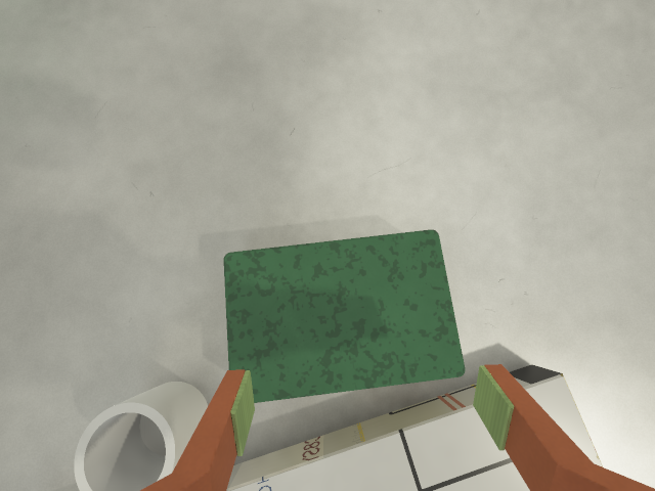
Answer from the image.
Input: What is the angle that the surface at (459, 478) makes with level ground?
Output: 0°
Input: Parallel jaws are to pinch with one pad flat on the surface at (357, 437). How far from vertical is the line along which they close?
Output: 90°
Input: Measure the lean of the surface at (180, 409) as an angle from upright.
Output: 1°
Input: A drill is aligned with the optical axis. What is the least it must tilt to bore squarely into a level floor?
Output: 11°
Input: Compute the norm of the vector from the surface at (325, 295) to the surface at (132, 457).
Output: 4 inches
